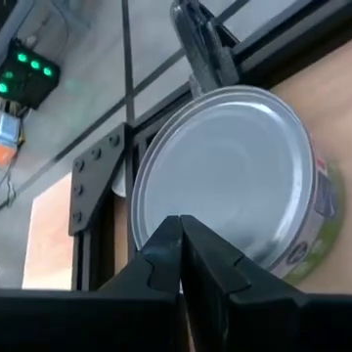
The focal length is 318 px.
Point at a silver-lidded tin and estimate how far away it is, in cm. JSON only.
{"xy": [242, 176], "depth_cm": 10.8}
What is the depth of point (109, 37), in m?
2.124
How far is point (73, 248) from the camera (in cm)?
21.0
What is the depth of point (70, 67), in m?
2.521
